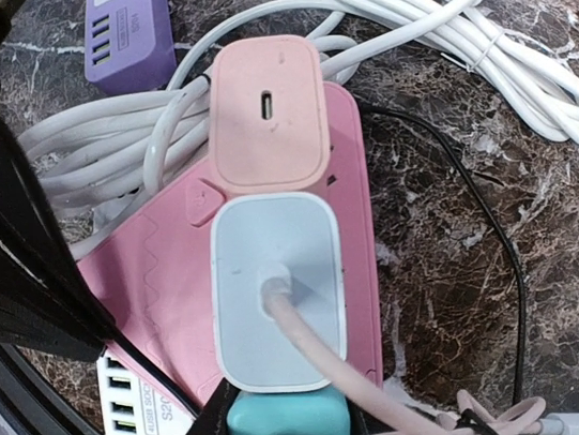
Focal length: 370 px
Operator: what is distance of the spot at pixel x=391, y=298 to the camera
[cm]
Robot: 16 centimetres
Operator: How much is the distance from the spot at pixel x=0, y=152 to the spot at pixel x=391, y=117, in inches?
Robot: 7 inches
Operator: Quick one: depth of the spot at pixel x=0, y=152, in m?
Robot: 0.09 metres
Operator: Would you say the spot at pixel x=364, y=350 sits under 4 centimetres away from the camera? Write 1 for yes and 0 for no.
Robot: 0
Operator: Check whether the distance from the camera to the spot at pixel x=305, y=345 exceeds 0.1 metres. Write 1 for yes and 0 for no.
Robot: 0
